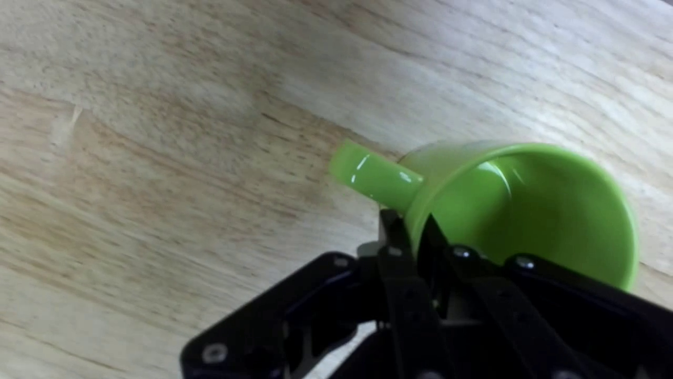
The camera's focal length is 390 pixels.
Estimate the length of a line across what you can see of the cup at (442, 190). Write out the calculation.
Physical size ≈ 12.4 cm
Edge pixels: (329, 170), (637, 226)
Size in pixels = √((637 - 329)² + (226 - 170)²) = 313 px
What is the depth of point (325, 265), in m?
0.119
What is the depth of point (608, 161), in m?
0.233
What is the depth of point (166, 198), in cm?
23.1
